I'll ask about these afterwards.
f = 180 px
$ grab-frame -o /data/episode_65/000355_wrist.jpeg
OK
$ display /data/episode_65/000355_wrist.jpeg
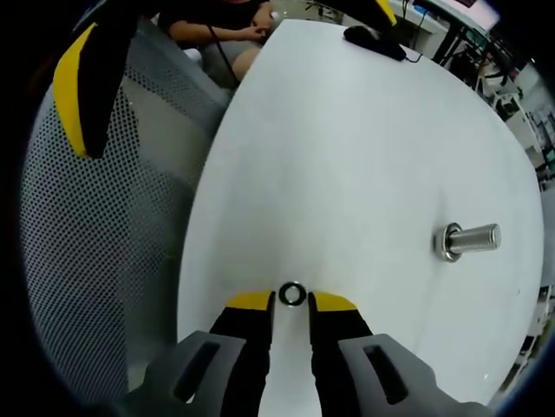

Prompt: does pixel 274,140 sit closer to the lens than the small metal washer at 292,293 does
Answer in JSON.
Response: {"value": false}

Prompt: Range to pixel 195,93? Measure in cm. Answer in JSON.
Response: {"value_cm": 13.1}

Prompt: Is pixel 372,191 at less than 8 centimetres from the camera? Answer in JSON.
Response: {"value": false}

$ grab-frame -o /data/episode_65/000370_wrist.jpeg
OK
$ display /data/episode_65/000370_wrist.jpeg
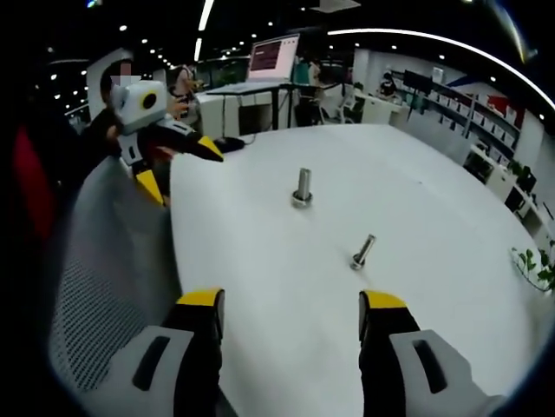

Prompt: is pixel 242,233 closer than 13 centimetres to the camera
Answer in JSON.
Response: {"value": false}

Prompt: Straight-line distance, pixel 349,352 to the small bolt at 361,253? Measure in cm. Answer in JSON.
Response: {"value_cm": 12.3}

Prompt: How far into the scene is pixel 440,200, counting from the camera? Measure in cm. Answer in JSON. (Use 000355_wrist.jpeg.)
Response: {"value_cm": 13.5}

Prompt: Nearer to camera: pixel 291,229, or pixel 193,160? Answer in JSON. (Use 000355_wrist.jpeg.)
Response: {"value": "pixel 291,229"}

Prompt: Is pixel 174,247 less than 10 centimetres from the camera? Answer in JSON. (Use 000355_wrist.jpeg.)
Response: {"value": false}

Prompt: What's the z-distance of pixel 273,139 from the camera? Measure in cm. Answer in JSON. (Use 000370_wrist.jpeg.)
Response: {"value_cm": 57.3}

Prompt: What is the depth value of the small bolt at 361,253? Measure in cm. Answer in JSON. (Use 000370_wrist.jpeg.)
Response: {"value_cm": 21.6}

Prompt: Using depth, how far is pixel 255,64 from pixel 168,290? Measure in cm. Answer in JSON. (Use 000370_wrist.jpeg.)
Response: {"value_cm": 104.6}

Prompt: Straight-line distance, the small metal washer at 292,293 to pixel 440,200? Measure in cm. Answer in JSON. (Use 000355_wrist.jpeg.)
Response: {"value_cm": 16.5}

